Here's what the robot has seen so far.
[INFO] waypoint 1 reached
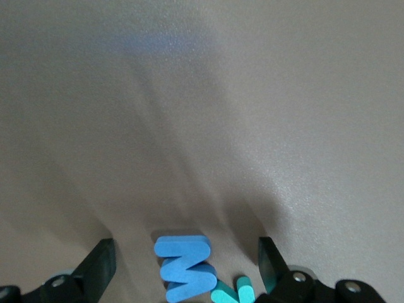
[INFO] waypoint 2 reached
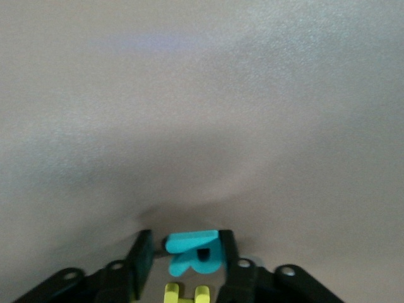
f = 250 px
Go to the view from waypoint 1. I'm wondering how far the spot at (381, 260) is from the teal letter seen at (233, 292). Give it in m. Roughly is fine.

They're about 0.09 meters apart.

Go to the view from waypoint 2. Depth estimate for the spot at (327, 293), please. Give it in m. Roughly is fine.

Maybe 0.09 meters.

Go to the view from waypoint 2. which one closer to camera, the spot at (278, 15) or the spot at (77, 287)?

The spot at (77, 287) is in front.

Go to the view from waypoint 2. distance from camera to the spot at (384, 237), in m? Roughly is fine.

I'd say 0.15 meters.

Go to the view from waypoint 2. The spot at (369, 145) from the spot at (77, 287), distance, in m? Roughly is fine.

Best guess: 0.17 meters.

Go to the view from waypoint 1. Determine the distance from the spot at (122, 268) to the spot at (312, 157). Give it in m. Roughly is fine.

0.13 meters or so.

